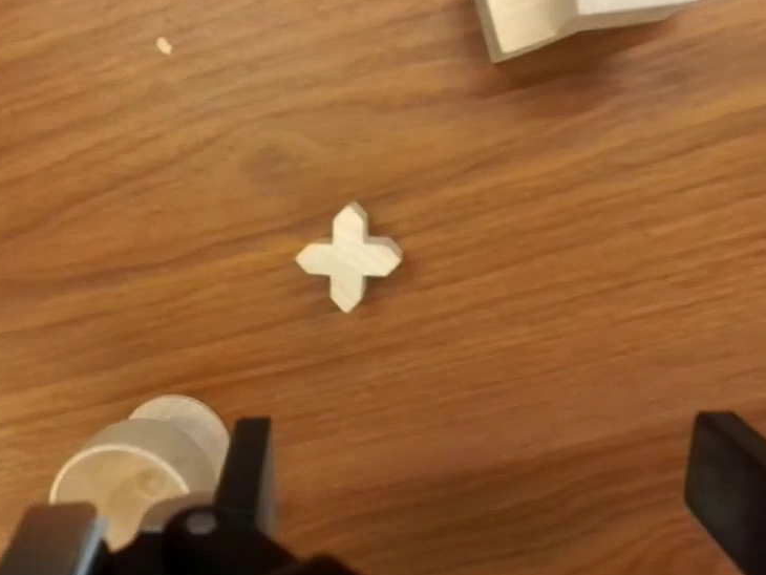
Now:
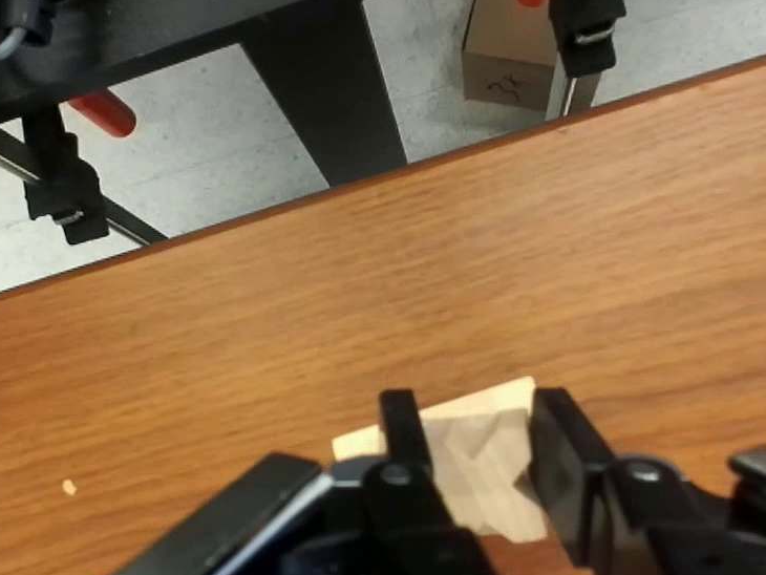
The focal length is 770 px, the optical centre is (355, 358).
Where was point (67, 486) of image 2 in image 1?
[162, 44]
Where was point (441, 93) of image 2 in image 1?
out of view
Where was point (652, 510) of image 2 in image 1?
on the gripper
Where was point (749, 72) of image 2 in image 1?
out of view
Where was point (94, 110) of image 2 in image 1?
out of view
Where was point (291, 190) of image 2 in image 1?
out of view
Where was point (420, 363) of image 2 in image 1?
out of view
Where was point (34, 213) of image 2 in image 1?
out of view
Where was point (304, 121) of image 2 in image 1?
out of view
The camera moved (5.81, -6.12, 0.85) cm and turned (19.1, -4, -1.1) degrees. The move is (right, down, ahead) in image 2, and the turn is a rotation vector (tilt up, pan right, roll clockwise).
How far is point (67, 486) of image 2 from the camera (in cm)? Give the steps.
Same point in image 1: (162, 44)
Lens distortion: small
Corrected for the turn = (162, 44) rotated by (-19.1, 4, 1.1) degrees = (234, 316)
Shift in y = 316 − 486 = -170 px
Pixels from centre = 316 − 358 = -42 px
Depth = (focal length × move down − pixels from centre × move ahead) / shift = (770 × (-6.12) − (-42) × 0.85) / (-170) = (-4712.4 − (-35.7)) / (-170) = -4676.7 / (-170) = 27.5 cm
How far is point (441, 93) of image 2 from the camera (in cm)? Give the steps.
Same point in image 1: out of view, so can't triangulate
Depth ≈ 109.0 cm
